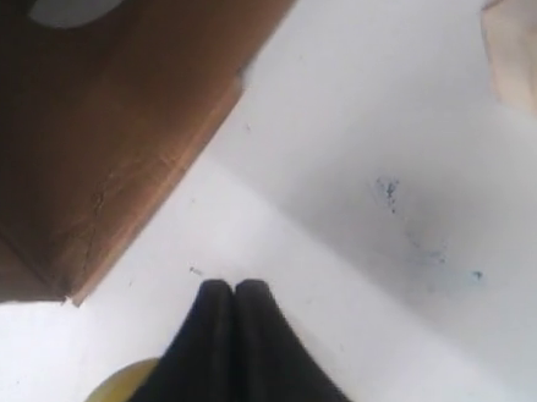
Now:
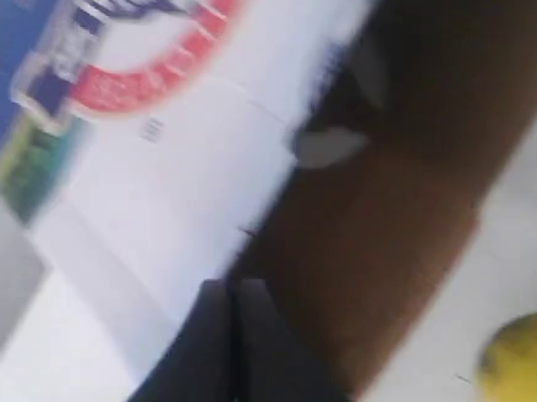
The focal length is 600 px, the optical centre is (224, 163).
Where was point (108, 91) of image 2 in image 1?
out of view
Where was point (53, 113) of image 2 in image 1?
out of view
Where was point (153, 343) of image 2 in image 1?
out of view
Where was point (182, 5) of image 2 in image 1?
out of view
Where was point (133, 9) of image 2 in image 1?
out of view
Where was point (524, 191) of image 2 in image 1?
[307, 34]
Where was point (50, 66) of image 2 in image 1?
out of view
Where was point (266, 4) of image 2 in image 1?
out of view
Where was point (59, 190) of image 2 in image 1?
out of view
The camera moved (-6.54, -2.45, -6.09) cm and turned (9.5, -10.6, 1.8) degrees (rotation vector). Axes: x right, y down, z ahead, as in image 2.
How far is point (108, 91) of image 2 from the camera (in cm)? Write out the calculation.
Same point in image 1: out of view, so can't triangulate
Depth by eye ≈ 24.9 cm
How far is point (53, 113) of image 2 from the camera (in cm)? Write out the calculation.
Same point in image 1: out of view, so can't triangulate
Depth by eye ≈ 27.0 cm
